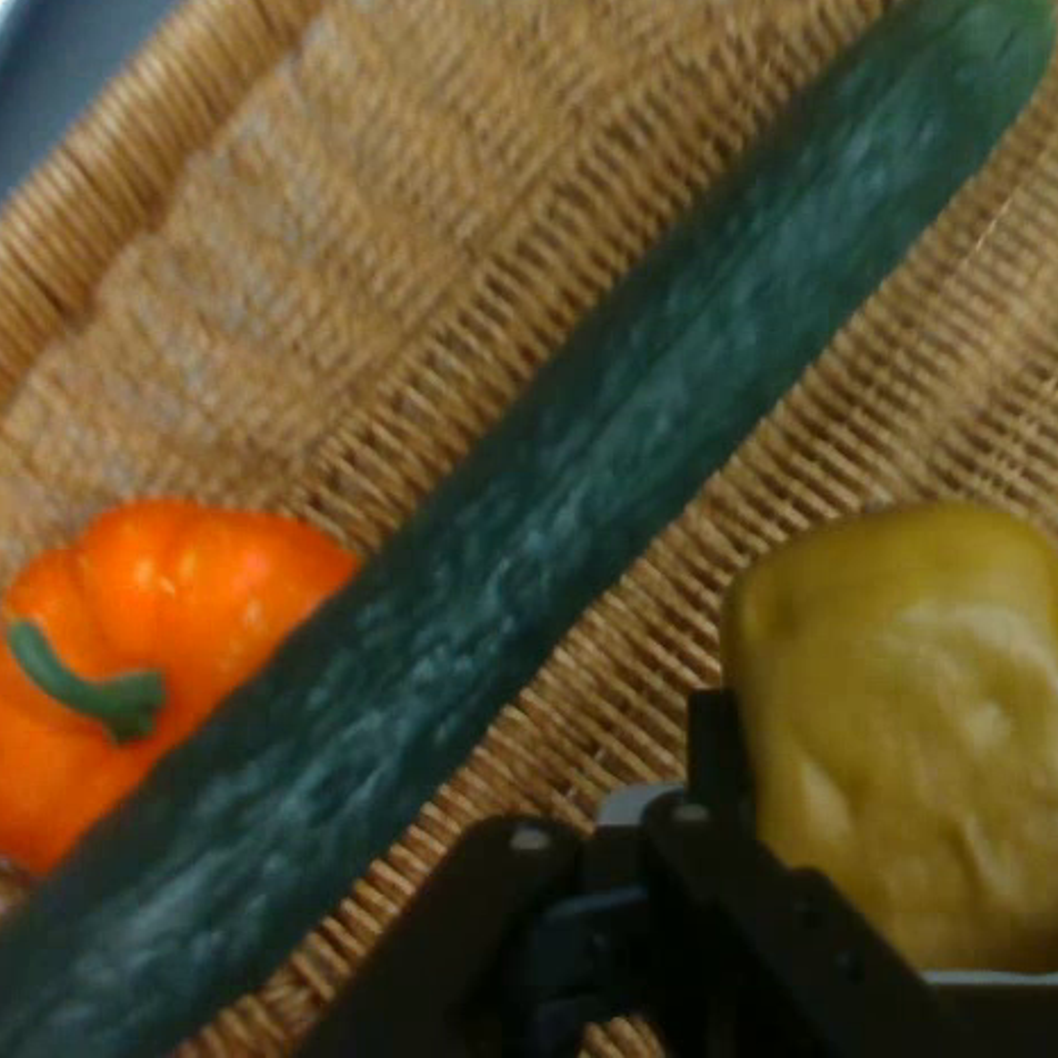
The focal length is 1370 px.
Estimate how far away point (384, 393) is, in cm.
29.5
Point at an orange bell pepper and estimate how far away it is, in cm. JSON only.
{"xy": [130, 650], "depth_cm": 23.3}
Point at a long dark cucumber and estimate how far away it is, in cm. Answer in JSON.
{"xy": [573, 491], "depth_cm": 23.4}
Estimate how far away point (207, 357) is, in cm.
28.7
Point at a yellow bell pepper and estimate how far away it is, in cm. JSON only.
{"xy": [931, 718], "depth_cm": 15.7}
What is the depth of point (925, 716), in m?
0.16
